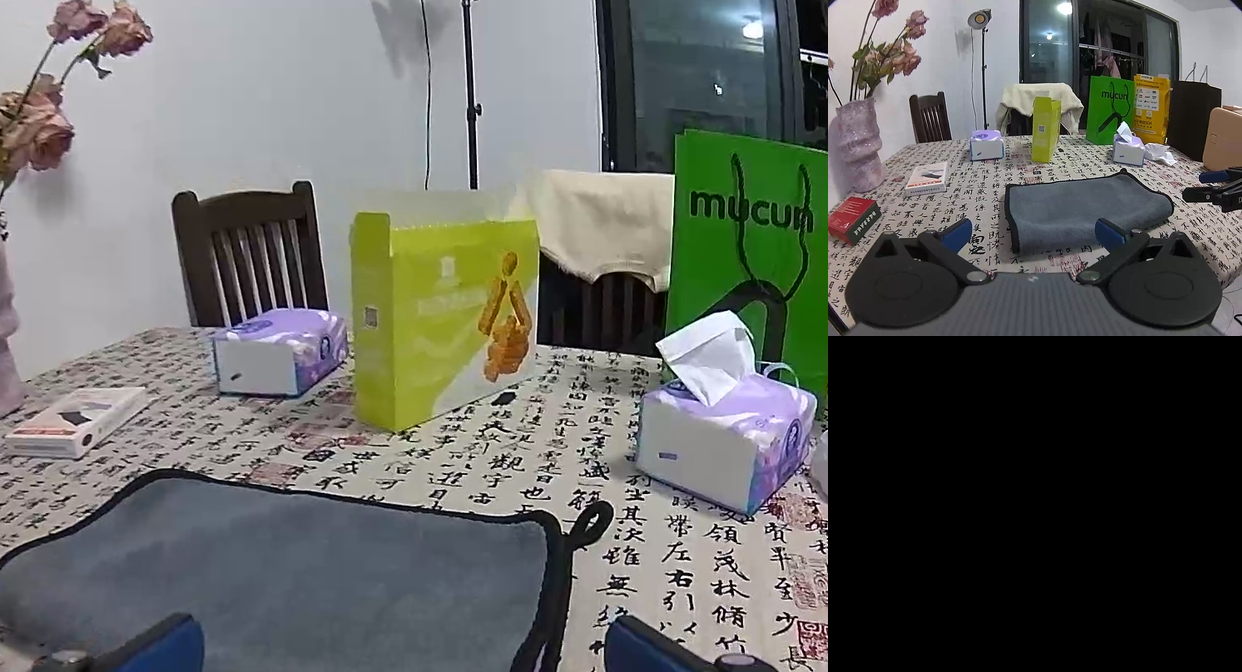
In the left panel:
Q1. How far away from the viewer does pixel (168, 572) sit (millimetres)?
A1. 290 mm

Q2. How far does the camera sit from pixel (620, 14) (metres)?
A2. 1.825 m

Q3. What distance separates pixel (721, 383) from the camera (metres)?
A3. 0.399 m

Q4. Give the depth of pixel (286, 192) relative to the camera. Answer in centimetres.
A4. 139.0 cm

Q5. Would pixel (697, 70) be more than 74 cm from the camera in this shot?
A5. yes

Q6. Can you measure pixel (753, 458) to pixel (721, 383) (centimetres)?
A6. 6.6 cm

